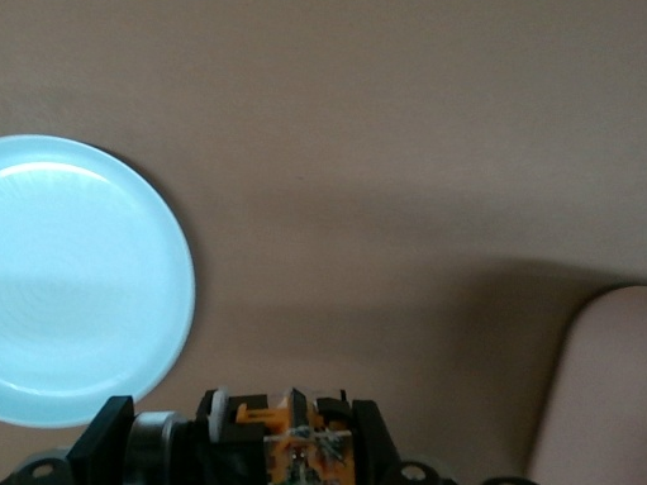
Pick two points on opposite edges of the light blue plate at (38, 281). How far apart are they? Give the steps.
Actual size ≈ 18.5 cm
Opposite edges: (38, 136), (38, 426)
Apparent size = 426 − 136 = 290 px
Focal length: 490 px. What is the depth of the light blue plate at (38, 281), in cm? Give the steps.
Distance from the camera = focal length × actual size ÷ apparent size = 490 × 18.5 ÷ 290 = 31.3 cm
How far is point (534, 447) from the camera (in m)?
0.371
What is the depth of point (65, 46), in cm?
29.7
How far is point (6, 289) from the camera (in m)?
0.309
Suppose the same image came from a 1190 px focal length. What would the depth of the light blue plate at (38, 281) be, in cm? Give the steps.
Distance from the camera = focal length × actual size ÷ apparent size = 1190 × 18.5 ÷ 290 = 75.9 cm
